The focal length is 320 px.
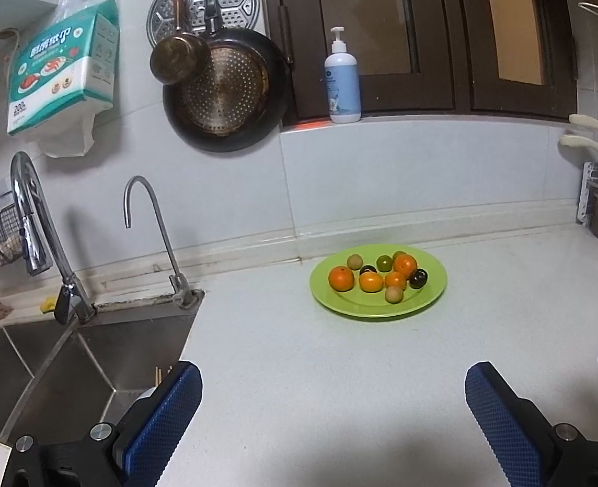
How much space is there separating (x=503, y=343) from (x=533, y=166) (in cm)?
46.5

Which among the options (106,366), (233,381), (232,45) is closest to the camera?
(233,381)

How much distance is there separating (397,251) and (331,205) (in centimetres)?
14.9

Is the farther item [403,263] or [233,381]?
[403,263]

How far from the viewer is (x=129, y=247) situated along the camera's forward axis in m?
0.627

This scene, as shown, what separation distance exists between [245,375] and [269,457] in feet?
0.405

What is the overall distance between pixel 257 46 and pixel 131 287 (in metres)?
0.542

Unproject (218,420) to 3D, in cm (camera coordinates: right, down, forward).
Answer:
(-9.3, 19.0, 30.6)

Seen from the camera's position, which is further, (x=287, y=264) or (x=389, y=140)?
(x=287, y=264)

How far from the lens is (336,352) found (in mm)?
379

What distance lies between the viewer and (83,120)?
0.452 m

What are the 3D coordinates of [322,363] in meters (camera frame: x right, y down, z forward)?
(0.027, 0.143, 0.365)

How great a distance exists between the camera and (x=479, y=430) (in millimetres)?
233

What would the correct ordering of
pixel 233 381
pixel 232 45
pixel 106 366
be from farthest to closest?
pixel 106 366 → pixel 232 45 → pixel 233 381

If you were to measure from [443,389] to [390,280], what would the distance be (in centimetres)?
19.6

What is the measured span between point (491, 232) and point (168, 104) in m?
0.686

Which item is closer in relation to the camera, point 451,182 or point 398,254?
point 398,254

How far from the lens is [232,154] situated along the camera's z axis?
0.559m

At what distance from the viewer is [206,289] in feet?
1.898

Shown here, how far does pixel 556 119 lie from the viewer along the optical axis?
56.6 centimetres

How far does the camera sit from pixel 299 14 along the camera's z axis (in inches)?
20.05

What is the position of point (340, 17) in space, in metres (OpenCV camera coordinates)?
(0.069, -0.457, 0.527)

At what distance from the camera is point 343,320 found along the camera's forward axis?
436 millimetres
